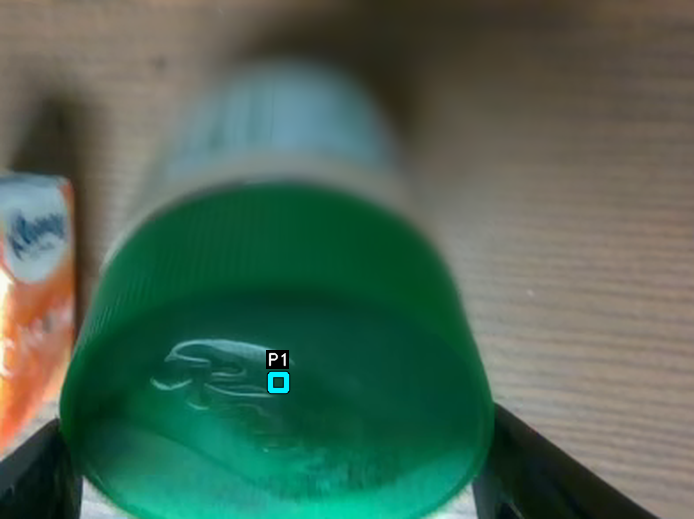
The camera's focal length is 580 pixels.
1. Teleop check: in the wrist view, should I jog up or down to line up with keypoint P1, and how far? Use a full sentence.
In tool coordinates, the vertical delta from the gripper's pointing axis to keypoint P1 is 2.1 centimeters up.
